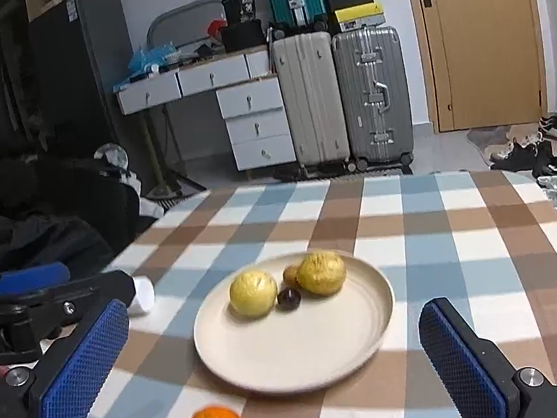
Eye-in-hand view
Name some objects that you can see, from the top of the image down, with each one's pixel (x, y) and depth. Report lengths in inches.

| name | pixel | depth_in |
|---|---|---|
| gray suitcase | [369, 61] | 63.6 |
| gray suitcase | [304, 64] | 66.8 |
| yellow fruit | [324, 273] | 13.9 |
| yellow fruit | [290, 279] | 15.2 |
| yellow fruit | [253, 293] | 13.6 |
| dark purple grape | [288, 299] | 14.0 |
| beige round plate | [317, 344] | 12.3 |

